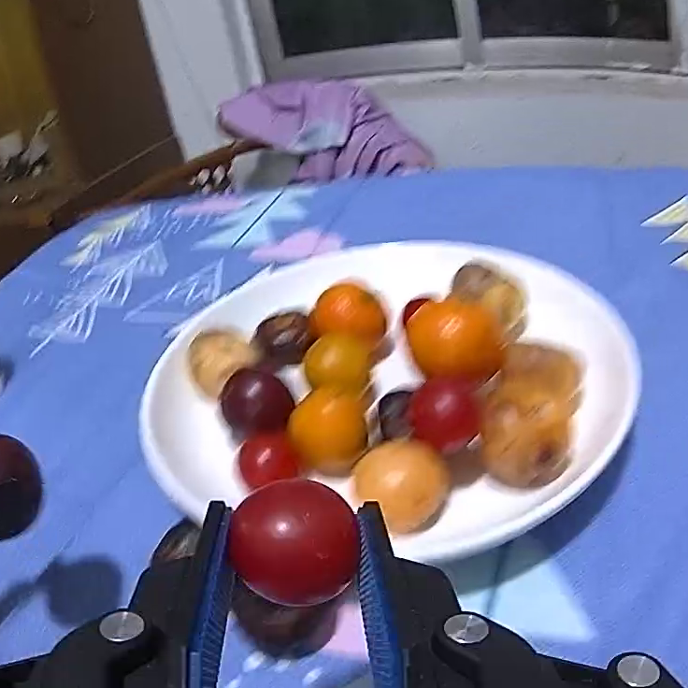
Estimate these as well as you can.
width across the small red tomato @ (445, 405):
3.0 centimetres.
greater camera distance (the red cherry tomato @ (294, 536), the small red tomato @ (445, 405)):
The small red tomato.
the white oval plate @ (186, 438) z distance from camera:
29.3 centimetres.
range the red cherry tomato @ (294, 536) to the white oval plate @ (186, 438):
19.0 centimetres.
